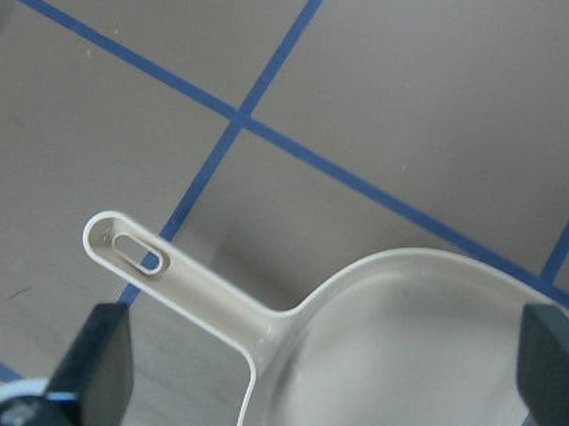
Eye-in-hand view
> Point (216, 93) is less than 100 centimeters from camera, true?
Yes.
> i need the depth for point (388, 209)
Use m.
0.453 meters.
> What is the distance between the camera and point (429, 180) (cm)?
Close to 45.6 centimeters.
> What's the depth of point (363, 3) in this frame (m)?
0.485 meters from the camera.
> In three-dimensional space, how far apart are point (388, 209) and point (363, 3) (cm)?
The distance is about 16.2 centimeters.
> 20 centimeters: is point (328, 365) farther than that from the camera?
Yes.
